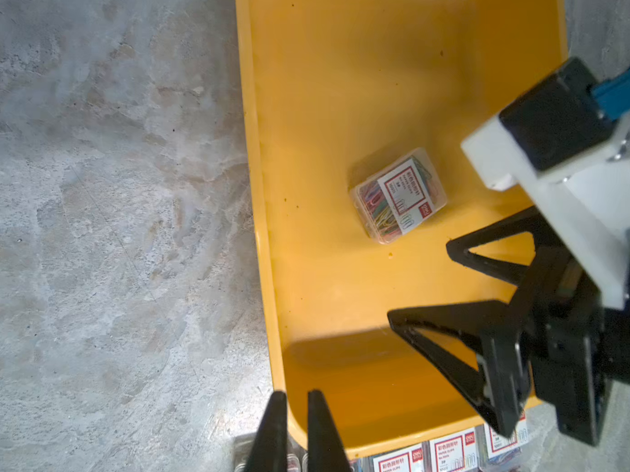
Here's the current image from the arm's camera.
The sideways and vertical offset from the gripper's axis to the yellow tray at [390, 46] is 85 mm to the right and 102 mm up.
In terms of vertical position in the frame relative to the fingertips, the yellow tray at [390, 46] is further up.
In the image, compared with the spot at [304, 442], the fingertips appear higher.
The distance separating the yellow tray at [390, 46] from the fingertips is 283 mm.
